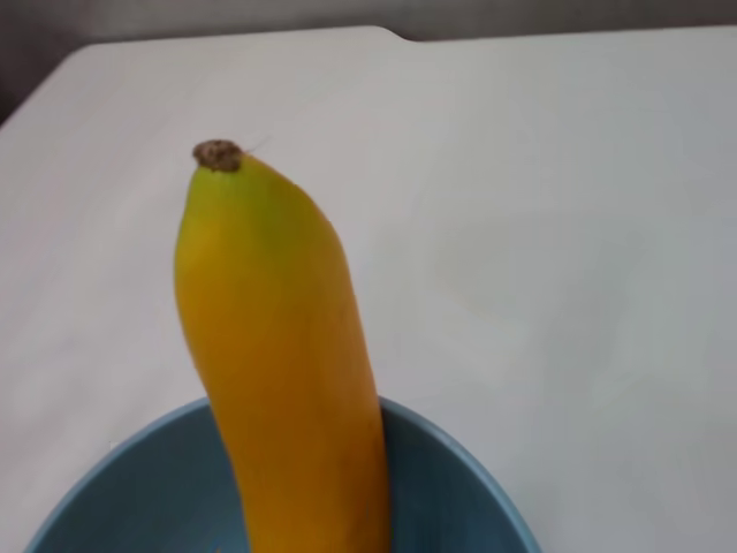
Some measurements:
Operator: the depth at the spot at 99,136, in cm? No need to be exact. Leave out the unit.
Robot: 64
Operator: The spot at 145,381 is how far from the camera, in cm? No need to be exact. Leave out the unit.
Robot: 42
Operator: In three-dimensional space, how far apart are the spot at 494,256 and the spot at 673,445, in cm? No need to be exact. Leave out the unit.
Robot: 14
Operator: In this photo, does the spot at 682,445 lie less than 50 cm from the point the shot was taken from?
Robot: Yes
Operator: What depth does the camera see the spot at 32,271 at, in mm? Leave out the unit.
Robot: 546
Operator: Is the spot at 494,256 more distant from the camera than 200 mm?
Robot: Yes
